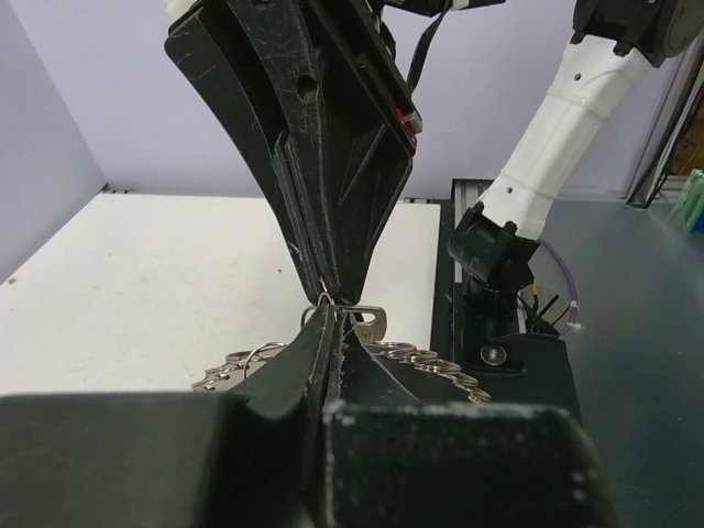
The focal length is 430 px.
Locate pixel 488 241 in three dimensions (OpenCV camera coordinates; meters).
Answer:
(0.152, -0.030, 0.473)

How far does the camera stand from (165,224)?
789 mm

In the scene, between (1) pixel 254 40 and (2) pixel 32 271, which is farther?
(2) pixel 32 271

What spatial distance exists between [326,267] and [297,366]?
7.8 centimetres

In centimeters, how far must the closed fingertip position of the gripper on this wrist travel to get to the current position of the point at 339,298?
2.1

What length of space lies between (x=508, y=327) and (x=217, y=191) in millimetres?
645

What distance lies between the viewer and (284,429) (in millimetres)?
46

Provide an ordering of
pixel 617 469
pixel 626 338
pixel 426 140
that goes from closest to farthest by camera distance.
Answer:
pixel 617 469
pixel 626 338
pixel 426 140

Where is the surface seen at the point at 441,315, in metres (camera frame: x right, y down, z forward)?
(0.123, 0.062, 0.582)

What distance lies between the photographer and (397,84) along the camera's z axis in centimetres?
18.9

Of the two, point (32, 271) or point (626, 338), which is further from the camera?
point (32, 271)

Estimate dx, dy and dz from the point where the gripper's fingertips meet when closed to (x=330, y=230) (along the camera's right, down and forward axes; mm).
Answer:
(-2, -32, 15)

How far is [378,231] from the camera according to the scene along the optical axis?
187 mm

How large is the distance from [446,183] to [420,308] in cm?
30.5

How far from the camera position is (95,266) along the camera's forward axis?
71.6 centimetres

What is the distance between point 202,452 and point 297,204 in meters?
0.145

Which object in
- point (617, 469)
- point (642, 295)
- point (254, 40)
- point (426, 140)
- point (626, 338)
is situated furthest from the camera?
point (426, 140)

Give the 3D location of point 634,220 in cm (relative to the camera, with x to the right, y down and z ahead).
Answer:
(45.3, -7.7, 68.3)

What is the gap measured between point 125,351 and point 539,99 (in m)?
0.712

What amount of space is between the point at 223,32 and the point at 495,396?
44.9cm

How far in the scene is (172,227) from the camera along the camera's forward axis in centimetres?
78.2

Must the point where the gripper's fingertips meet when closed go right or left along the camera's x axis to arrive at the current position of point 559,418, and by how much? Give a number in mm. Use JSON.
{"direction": "right", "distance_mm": 22}

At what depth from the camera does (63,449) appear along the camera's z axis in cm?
3.2

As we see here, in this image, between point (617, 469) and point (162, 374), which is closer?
point (617, 469)

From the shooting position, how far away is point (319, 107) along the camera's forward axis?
15.8 centimetres

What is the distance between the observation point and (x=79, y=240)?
77.6 cm

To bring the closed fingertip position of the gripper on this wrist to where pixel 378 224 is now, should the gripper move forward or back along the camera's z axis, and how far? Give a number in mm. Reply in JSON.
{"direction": "forward", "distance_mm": 37}
